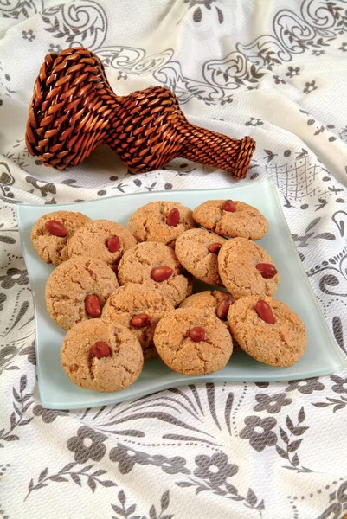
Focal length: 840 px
Give your best guess for how wide the cookie @ (101, 355) is.
A. 1 centimeter
B. 7 centimeters
C. 3 centimeters
D. 2 centimeters

B

How far into the scene is the cookie @ (101, 355), counting from the camera?
A. 46 centimeters
B. 65 centimeters
C. 93 centimeters

B

